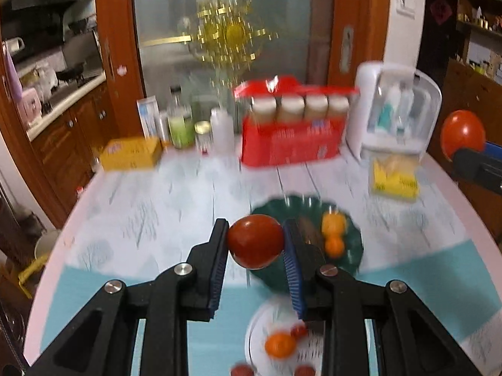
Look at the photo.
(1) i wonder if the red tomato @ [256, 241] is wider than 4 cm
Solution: No.
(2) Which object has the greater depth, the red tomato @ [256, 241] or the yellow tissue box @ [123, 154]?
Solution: yellow tissue box
